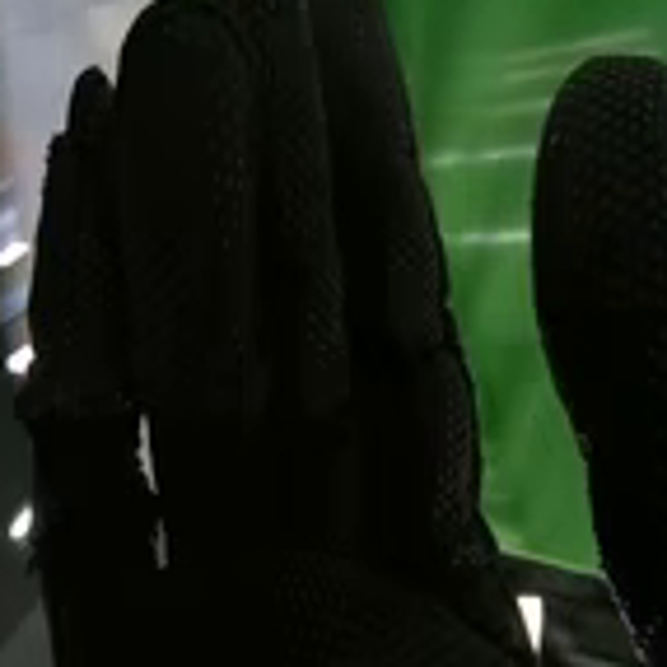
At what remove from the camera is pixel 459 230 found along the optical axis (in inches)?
56.28

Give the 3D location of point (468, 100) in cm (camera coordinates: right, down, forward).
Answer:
(33.9, -33.4, 136.4)

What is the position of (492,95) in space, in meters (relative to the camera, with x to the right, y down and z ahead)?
(0.390, -0.334, 1.342)

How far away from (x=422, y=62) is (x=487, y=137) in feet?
0.646

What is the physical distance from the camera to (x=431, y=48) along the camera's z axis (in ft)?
4.498

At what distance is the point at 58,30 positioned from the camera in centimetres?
272.2

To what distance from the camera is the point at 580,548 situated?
146.3 centimetres

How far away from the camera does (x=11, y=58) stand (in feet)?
9.522

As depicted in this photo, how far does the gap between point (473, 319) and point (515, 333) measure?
10.6 cm

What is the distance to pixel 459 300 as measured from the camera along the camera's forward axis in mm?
1465

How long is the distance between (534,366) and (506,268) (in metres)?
0.163

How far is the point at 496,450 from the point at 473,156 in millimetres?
462

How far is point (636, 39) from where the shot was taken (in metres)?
1.207

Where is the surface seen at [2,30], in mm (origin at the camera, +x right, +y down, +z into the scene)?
(-1933, -997, 2854)

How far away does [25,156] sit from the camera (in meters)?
3.094

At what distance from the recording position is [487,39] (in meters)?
1.323
